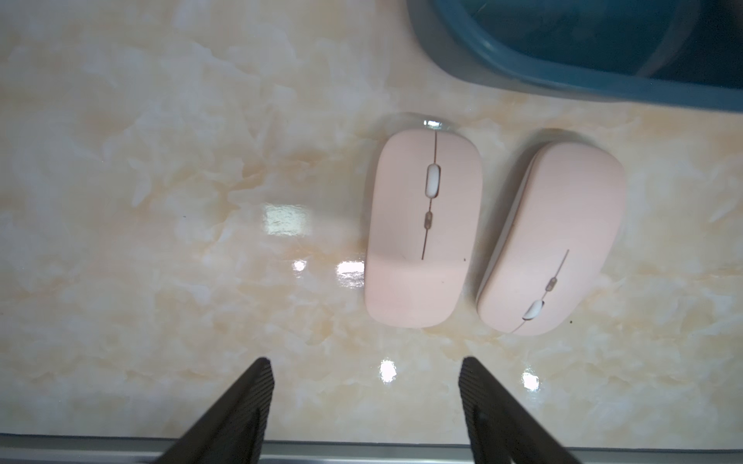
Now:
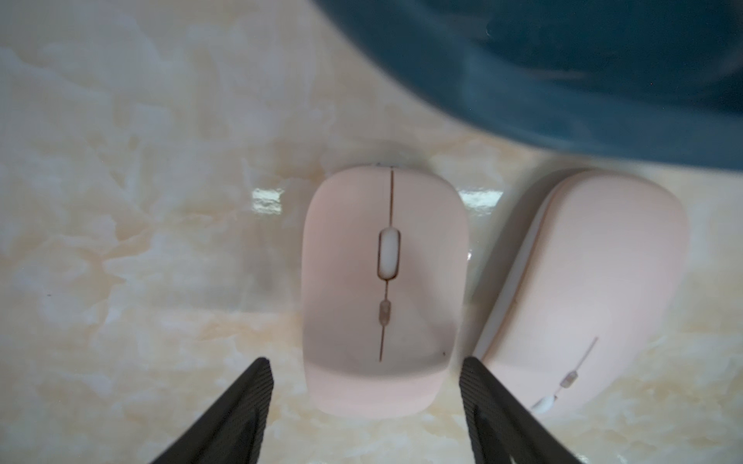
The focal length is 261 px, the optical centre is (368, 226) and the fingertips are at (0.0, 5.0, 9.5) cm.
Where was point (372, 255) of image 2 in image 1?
[422, 180]
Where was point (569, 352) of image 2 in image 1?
[550, 260]
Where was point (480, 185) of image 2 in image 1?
[490, 150]
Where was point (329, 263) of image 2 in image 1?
[394, 185]
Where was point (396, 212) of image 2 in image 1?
[438, 155]
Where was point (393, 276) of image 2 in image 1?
[435, 196]
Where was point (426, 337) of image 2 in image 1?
[454, 245]
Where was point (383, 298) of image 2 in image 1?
[427, 210]
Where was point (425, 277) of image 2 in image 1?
[455, 199]
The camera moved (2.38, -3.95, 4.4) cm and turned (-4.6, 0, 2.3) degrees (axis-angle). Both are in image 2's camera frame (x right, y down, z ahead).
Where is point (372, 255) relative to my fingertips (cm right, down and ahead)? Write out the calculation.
Match in image 1: (422, 180)
Lens distortion: small
With the camera's turn undone = (422, 180) rotated by (4.6, 0, -2.3) degrees = (421, 156)
Shift in y = 156 − 255 = -99 px
Pixels from centre = 156 − 226 = -70 px
Depth = (focal length × move down − pixels from centre × move ahead) ÷ shift = (261 × (-3.95) − (-70) × 4.4) ÷ (-99) = (-1030.95 − (-308)) ÷ (-99) = -722.95 ÷ (-99) = 7.3 cm
Right of the camera = (x − centre x) × depth ÷ focal length = (372 − 368) × 7.3 ÷ 261 = 0.1 cm
Down from the camera = (y − centre y) × depth ÷ focal length = (255 − 226) × 7.3 ÷ 261 = 0.8 cm
Offset = (right, down, depth) − fingertips = (0.1, 0.8, 7.3) − (0.0, 5.0, 9.5) = (0.1, -4.2, -2.2) cm
Between the fingers? no
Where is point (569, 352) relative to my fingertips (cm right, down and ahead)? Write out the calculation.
Match in image 1: (550, 260)
Lens distortion: small
With the camera's turn undone = (550, 260) rotated by (4.6, 0, -2.3) degrees = (550, 232)
Shift in y = 232 − 352 = -120 px
Pixels from centre = 232 − 226 = 6 px
Depth = (focal length × move down − pixels from centre × move ahead) ÷ shift = (261 × (-3.95) − 6 × 4.4) ÷ (-120) = (-1030.95 − 26.4) ÷ (-120) = -1057.35 ÷ (-120) = 8.8 cm
Right of the camera ≈ 6.8 cm
Down from the camera ≈ 4.0 cm
Offset = (right, down, depth) − fingertips = (6.8, 4.0, 8.8) − (0.0, 5.0, 9.5) = (6.8, -1.0, -0.7) cm
Between the fingers? no
